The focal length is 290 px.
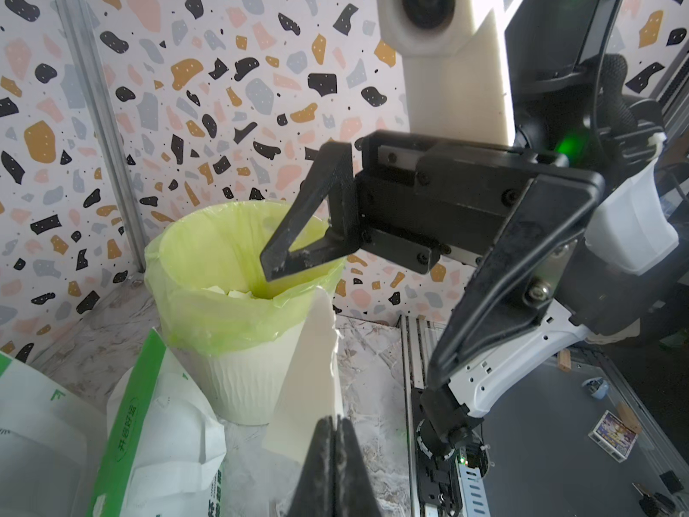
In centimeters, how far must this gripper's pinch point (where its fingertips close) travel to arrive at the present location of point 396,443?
52.2

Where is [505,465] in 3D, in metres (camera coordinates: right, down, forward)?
(0.300, 0.361, 0.533)

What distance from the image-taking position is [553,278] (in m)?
0.12

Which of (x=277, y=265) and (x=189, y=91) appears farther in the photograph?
(x=189, y=91)

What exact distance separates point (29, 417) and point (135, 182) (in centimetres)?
54.1

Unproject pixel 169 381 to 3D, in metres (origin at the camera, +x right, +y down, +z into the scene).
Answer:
(-0.195, 0.127, 0.311)

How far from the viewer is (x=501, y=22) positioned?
10.8cm

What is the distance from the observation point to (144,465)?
24.8 centimetres

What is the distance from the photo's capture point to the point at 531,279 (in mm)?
123

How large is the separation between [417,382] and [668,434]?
1.866 feet

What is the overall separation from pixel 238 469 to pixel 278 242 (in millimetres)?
471

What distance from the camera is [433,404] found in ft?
1.52

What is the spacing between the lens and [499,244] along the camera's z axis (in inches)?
4.09

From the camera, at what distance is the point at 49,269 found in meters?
0.55

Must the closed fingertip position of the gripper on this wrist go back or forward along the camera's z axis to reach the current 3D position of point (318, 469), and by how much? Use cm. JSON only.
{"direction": "back", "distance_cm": 2.4}

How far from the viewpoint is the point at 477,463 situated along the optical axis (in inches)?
20.61

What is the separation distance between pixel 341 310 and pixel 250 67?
0.57m

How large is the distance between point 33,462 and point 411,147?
439mm

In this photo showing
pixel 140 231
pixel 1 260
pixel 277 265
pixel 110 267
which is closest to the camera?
pixel 277 265

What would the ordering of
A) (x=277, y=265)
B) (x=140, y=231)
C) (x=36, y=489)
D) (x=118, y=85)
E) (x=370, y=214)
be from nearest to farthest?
1. (x=277, y=265)
2. (x=370, y=214)
3. (x=36, y=489)
4. (x=118, y=85)
5. (x=140, y=231)

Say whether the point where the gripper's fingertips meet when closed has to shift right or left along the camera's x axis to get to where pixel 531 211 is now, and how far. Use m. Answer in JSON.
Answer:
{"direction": "right", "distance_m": 0.069}

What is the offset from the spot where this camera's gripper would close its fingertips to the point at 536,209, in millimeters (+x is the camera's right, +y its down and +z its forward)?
(71, -70, 13)

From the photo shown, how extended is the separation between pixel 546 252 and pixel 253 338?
32.0 cm

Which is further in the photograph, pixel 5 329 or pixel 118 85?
pixel 118 85

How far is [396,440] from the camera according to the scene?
53.4cm

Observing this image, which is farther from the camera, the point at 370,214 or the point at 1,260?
the point at 1,260

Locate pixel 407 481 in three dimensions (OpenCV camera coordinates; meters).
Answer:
(0.106, 0.356, 0.482)
